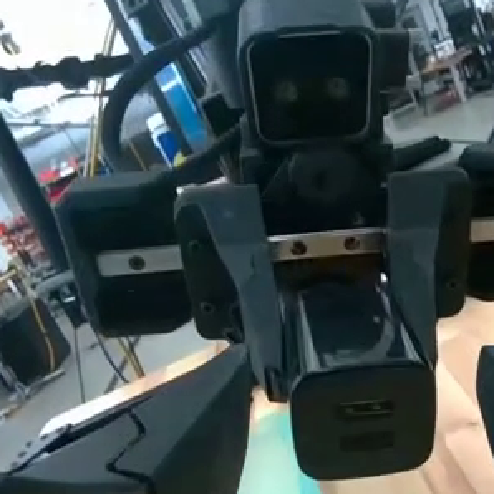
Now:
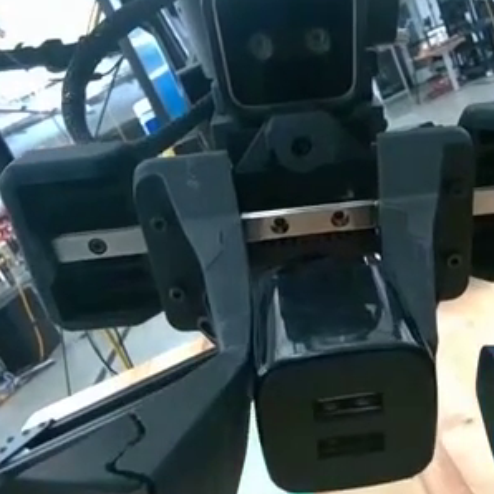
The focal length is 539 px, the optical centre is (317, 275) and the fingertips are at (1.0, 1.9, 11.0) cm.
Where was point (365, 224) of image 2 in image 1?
[374, 248]
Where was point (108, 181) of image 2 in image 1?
[149, 207]
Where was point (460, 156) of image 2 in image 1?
[458, 193]
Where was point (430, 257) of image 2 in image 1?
[431, 281]
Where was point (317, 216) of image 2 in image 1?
[332, 240]
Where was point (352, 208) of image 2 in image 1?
[363, 234]
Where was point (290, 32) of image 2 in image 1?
[313, 80]
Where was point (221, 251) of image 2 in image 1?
[252, 273]
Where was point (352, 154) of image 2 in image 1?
[364, 185]
